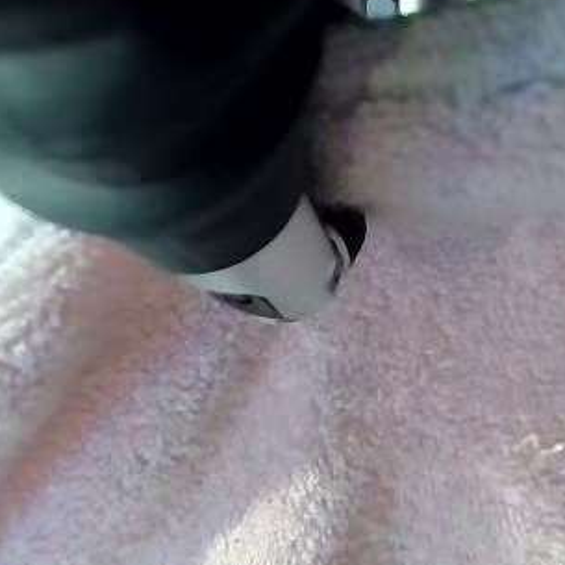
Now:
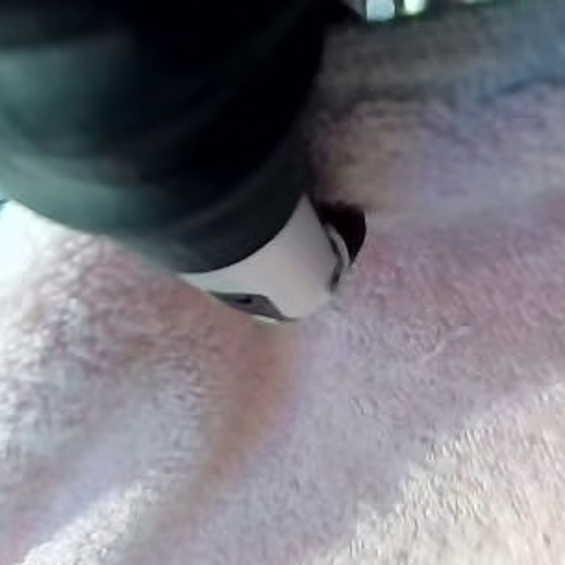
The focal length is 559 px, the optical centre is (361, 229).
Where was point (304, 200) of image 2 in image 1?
on the gripper
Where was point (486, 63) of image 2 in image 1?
moved
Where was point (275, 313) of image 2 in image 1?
on the gripper
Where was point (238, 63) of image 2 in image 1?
on the gripper
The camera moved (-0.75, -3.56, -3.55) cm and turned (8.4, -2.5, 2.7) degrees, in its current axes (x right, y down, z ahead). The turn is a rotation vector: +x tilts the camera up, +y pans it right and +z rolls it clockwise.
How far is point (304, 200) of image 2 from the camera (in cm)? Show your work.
Match in image 1: it moves with the camera, so can't triangulate
Depth by eye ≈ 10.3 cm
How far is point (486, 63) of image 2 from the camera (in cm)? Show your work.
Match in image 1: it moved, so can't triangulate
Depth by eye ≈ 12.5 cm
